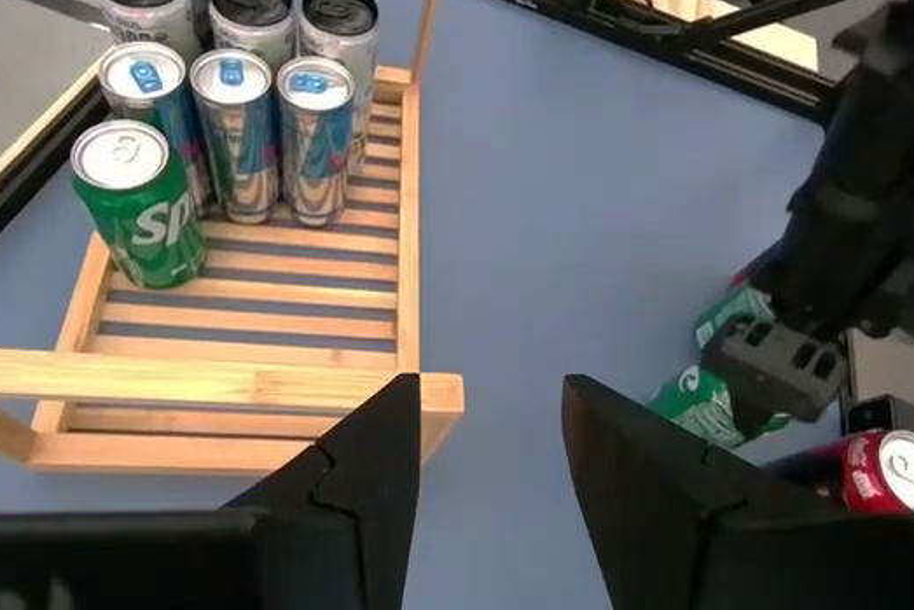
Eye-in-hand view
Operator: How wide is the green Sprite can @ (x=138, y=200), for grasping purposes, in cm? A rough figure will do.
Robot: 6 cm.
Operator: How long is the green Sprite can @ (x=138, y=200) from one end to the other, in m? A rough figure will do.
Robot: 0.12 m.
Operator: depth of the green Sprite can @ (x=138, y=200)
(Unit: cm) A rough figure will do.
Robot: 34 cm.
